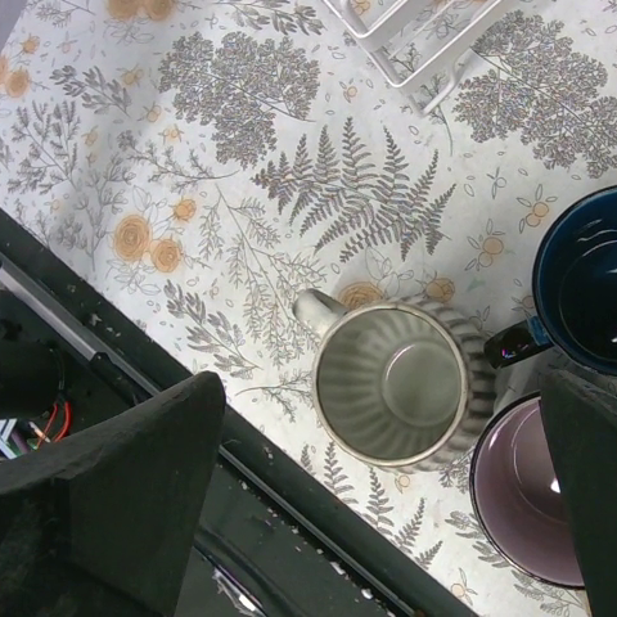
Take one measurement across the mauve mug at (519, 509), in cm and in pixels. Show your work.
Real span ≈ 7.4 cm
Edge pixels: (497, 414), (536, 577)
Span in pixels = √((536 − 497)² + (577 − 414)²) = 168 px
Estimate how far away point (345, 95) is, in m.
0.404
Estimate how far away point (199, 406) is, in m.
0.131
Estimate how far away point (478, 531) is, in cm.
34.3
